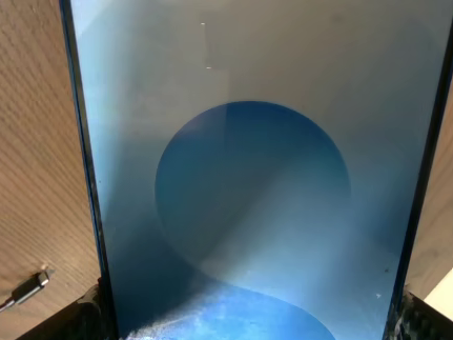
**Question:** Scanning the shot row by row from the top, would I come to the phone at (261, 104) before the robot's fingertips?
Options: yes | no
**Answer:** yes

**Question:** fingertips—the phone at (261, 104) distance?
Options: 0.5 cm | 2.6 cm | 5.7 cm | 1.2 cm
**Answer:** 5.7 cm

